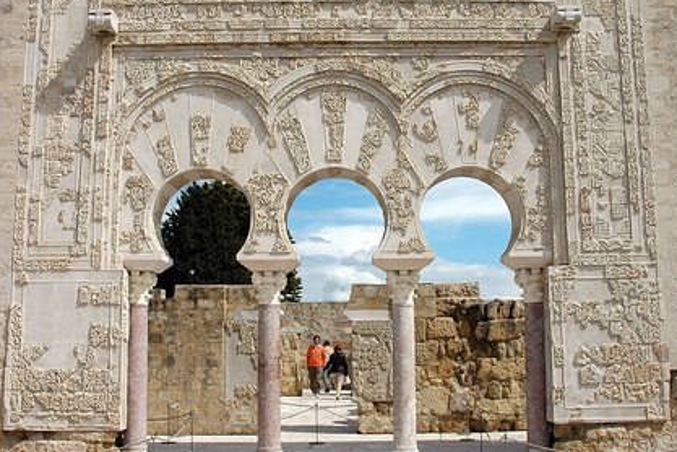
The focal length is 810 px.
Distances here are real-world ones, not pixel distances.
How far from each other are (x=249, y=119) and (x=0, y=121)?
8.85 feet

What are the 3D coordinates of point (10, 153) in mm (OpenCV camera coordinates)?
(-3533, -780, 8856)

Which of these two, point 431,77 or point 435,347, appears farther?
point 435,347

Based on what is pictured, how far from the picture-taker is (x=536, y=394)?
8556mm

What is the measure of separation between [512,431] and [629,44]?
18.0 feet

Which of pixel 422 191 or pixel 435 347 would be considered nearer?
pixel 422 191

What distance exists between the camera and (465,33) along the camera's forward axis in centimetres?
883

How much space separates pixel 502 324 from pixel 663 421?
326cm

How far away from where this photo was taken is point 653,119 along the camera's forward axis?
344 inches

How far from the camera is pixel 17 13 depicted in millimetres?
9102

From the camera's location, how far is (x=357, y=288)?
39.4 ft

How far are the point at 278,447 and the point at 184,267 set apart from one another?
21017 millimetres

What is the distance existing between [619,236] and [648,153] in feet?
3.14

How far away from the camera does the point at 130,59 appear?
9.00 meters

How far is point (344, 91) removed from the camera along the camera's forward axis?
29.1 ft

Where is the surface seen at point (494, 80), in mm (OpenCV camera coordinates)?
(1706, -1590, 8848)

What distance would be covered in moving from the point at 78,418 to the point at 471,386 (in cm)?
541

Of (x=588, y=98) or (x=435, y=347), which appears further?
(x=435, y=347)

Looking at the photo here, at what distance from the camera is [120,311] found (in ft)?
27.9

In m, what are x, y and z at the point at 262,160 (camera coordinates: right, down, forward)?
(-0.81, -0.70, 8.71)

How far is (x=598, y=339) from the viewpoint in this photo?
8397 mm
